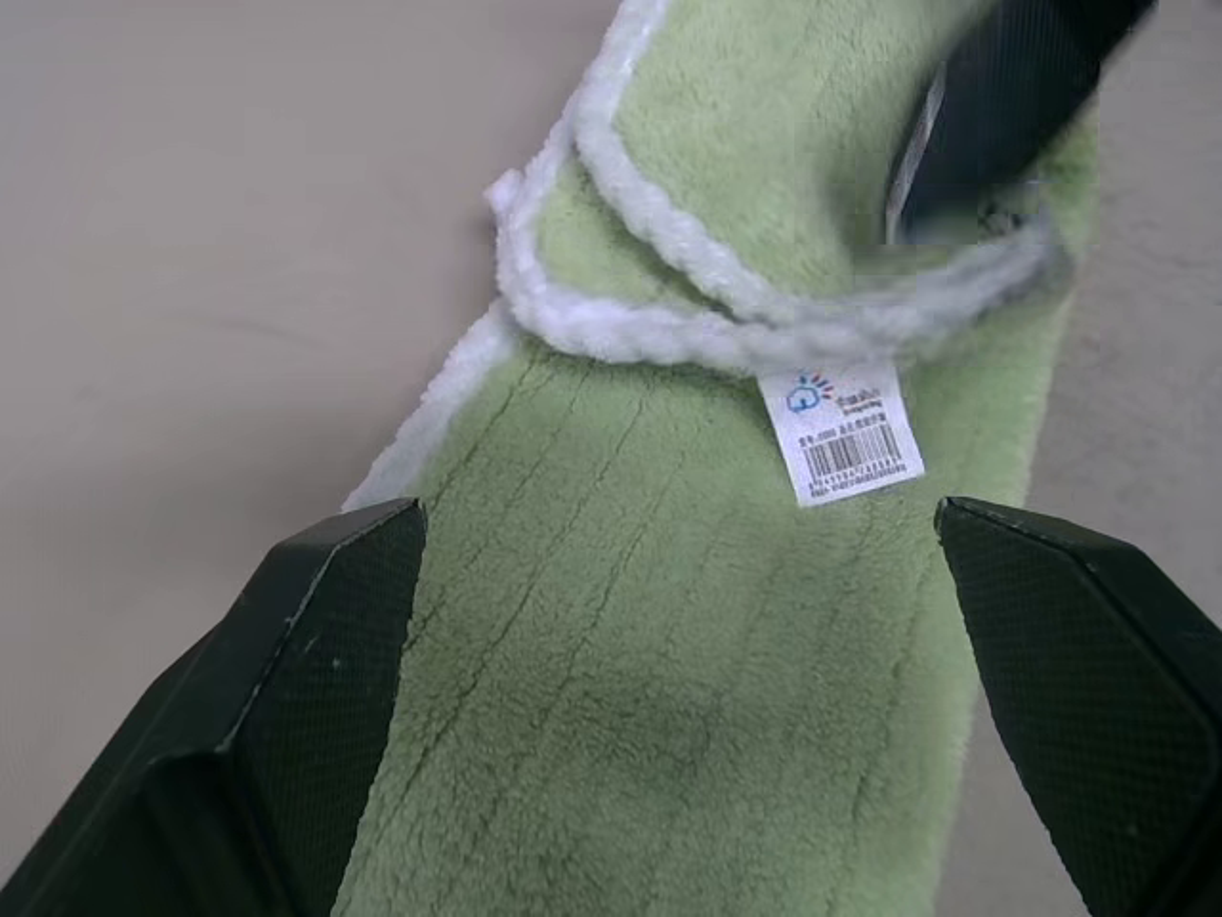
1. how wide would u say the printed barcode tag is
That'd be about 24 mm.
2. Checking: how far is the printed barcode tag from my camera right now?
140 mm.
